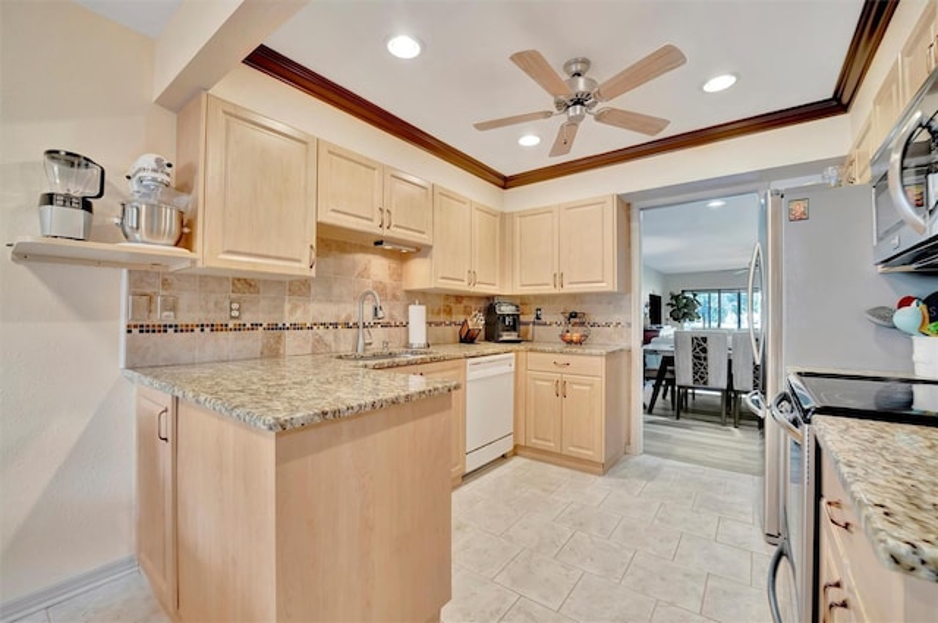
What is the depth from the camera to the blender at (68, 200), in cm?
154.6
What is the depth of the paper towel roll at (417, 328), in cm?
304.3
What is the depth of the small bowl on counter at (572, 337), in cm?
360.5
